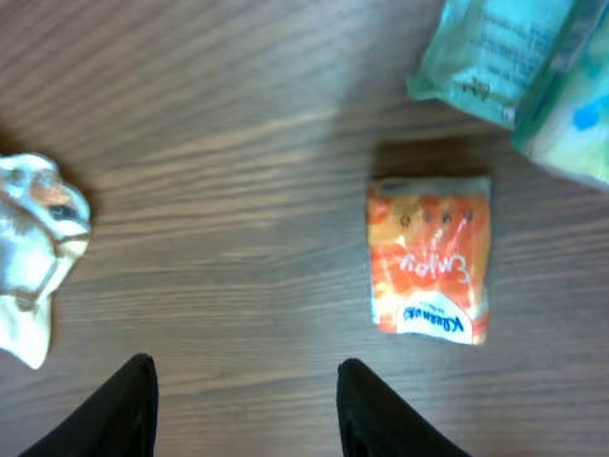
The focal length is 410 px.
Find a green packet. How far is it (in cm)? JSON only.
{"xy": [494, 38], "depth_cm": 14.0}
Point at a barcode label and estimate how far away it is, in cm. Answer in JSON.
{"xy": [561, 59], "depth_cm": 12.4}
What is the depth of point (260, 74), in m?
0.19
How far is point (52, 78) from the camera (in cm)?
22.7
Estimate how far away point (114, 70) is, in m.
0.21
